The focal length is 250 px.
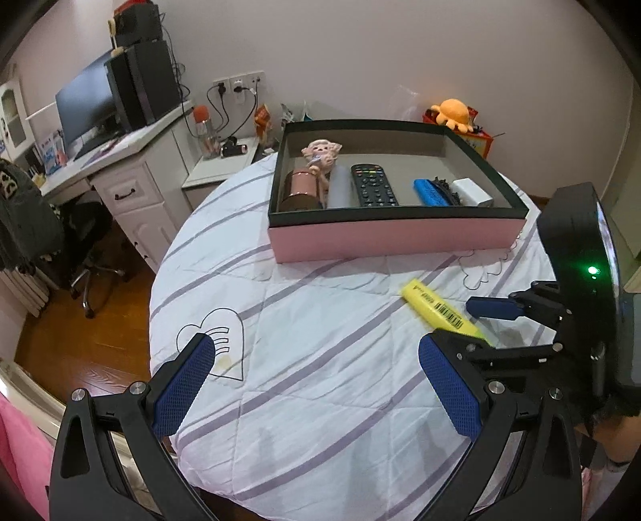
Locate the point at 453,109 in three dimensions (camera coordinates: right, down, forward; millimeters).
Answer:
(626, -696, 823)

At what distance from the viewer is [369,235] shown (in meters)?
0.22

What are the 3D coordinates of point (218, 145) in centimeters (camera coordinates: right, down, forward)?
(-44.6, -54.6, 98.7)

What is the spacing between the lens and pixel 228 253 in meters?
0.25

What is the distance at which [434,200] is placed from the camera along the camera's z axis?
0.26 meters

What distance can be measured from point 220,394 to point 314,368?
2.98 inches

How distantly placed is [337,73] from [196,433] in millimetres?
1252

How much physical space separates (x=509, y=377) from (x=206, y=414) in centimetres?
20.1

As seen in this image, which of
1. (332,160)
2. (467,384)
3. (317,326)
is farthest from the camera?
(332,160)

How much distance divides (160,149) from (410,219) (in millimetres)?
927

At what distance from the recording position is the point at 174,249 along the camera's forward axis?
262 millimetres

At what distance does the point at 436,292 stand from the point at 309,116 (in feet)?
3.59

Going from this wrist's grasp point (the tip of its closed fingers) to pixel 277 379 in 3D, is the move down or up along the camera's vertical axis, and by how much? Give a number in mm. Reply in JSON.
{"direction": "down", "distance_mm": 50}

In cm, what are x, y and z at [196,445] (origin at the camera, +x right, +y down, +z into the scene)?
(-8.8, 13.6, 13.1)

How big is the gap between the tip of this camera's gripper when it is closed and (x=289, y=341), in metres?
0.06

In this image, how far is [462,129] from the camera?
84.4 centimetres

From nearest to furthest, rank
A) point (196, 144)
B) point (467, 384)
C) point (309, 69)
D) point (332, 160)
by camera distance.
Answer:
point (467, 384) → point (332, 160) → point (309, 69) → point (196, 144)

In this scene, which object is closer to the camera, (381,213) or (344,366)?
(344,366)

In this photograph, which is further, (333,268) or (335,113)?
(335,113)

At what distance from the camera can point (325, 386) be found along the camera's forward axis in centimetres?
16.2

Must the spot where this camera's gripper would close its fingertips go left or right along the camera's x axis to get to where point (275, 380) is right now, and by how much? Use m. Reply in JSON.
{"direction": "left", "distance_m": 0.029}

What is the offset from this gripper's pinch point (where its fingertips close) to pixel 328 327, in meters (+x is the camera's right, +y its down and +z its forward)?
(0.011, 0.016, 0.062)

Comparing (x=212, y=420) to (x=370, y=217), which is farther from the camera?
(x=370, y=217)

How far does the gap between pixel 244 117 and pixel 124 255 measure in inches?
45.66

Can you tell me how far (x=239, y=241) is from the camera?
0.26m

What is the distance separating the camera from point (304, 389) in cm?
16.1

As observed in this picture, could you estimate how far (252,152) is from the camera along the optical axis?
1003 mm
